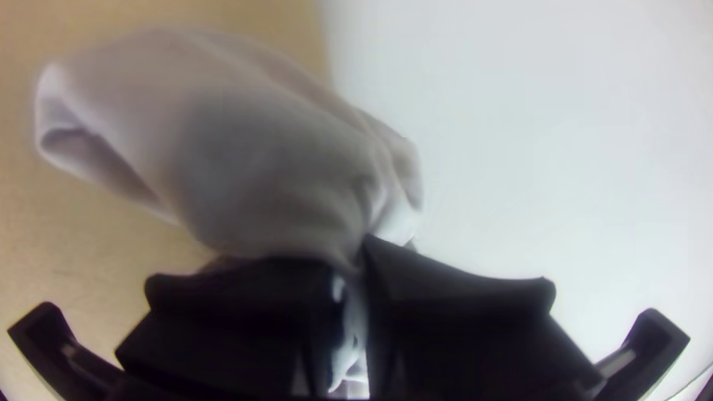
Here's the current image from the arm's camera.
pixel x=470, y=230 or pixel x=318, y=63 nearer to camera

Of pixel x=470, y=230 and pixel x=318, y=63, nearest the camera position is pixel x=318, y=63.

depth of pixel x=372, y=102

Looking through the camera, pixel x=372, y=102 is about 49.3 cm away.

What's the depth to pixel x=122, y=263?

The range from the camera to pixel x=122, y=263 is 11.1 cm.

